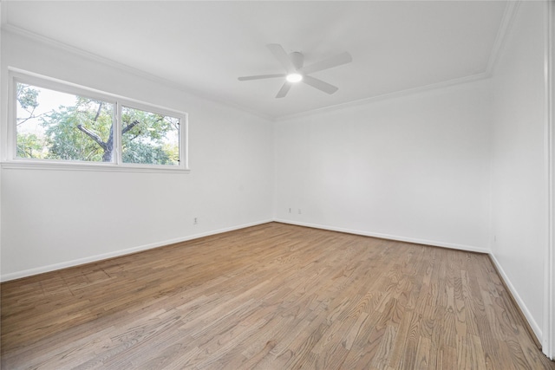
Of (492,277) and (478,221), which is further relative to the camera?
(478,221)

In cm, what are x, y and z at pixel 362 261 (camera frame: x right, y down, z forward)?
(109, 99, 282)

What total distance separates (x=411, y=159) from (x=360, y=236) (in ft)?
5.34

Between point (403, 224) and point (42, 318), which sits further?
point (403, 224)

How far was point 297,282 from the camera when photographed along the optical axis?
7.26 ft

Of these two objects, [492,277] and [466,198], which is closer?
[492,277]

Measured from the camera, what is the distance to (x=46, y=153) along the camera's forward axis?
2496mm

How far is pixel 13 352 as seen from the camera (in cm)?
131

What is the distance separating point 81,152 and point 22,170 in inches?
22.3

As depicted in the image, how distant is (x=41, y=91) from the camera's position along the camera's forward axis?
2477 millimetres

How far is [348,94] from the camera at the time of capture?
12.5ft

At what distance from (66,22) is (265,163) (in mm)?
3826

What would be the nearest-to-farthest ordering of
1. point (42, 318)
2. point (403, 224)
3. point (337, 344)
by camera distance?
point (337, 344)
point (42, 318)
point (403, 224)

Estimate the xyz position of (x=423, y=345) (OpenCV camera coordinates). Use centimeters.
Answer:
(92, 101, 137)

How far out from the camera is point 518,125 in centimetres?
191

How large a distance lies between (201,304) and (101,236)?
1.92 metres

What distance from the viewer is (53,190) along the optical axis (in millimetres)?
2455

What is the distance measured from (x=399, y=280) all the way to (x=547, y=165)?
1.52m

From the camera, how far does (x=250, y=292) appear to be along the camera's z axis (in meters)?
2.03

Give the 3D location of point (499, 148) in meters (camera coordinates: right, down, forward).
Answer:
(2.61, -0.43, 2.56)

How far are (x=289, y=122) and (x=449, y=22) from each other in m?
3.48

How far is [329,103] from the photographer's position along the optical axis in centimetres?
432

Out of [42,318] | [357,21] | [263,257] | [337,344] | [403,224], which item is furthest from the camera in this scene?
[403,224]
